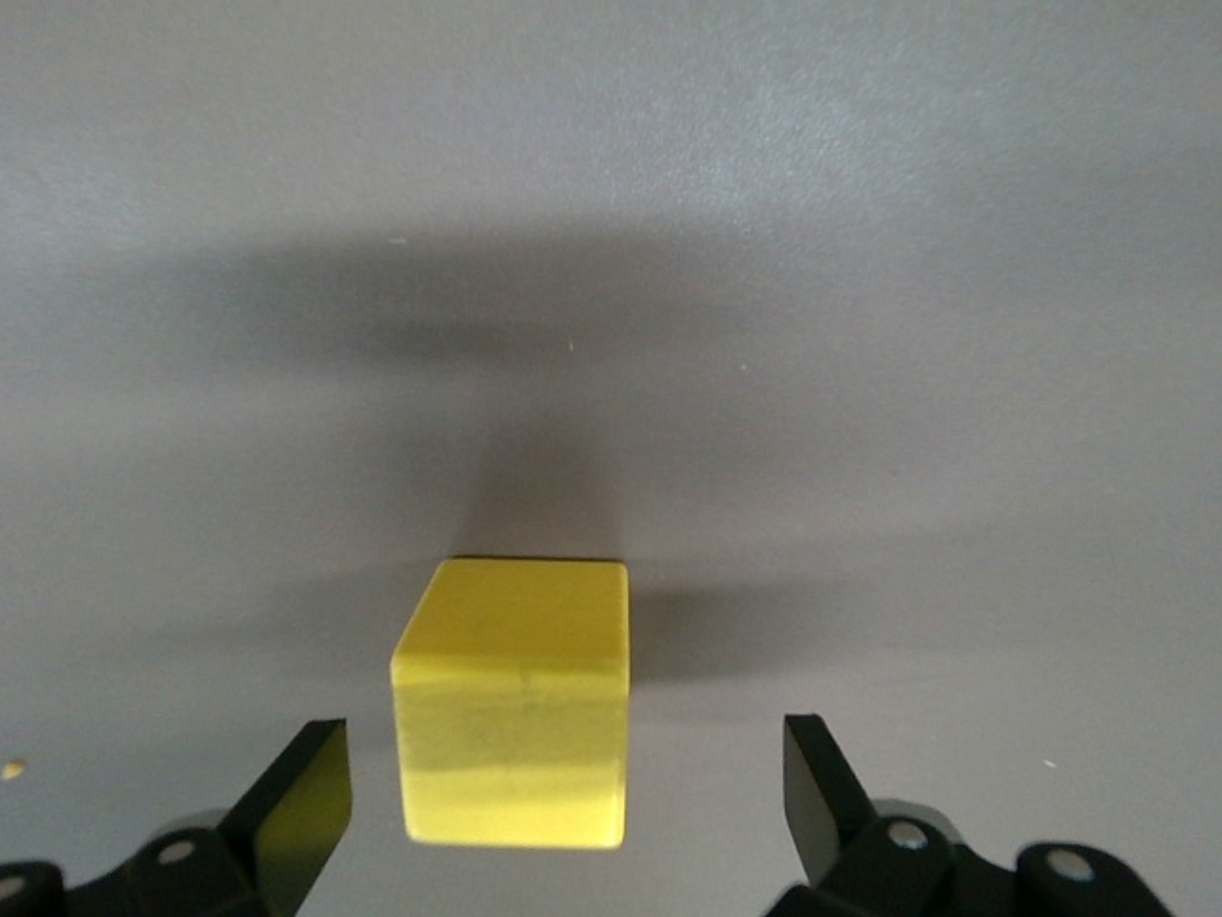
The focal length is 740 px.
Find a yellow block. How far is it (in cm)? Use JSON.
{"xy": [510, 654], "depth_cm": 14.8}
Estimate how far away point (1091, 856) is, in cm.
9.6
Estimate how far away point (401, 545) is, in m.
0.187
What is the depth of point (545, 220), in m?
0.163
